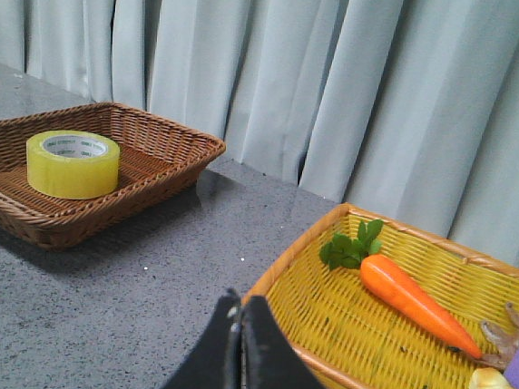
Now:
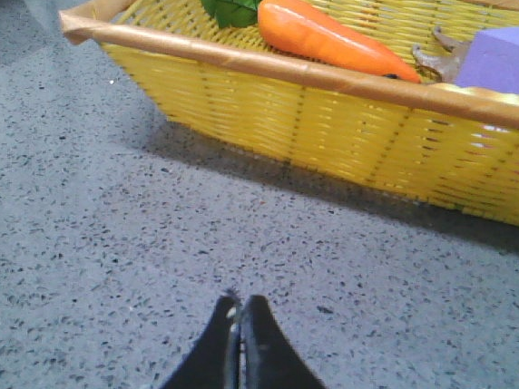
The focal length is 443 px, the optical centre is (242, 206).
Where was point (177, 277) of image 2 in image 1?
out of view
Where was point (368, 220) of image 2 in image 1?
out of view
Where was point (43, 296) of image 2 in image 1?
out of view
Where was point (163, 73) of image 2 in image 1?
hidden
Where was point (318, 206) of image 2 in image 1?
out of view
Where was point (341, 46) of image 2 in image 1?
[420, 311]
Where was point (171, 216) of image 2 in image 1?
out of view
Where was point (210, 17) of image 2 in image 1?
[325, 264]
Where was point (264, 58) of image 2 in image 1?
[345, 374]
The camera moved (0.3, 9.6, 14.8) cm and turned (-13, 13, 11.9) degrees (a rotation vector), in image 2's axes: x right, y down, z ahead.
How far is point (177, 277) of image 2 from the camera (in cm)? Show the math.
In image 1: out of view, so can't triangulate
Estimated depth ≈ 17.9 cm
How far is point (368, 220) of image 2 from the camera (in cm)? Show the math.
In image 1: out of view, so can't triangulate
Estimated depth ≈ 22.6 cm
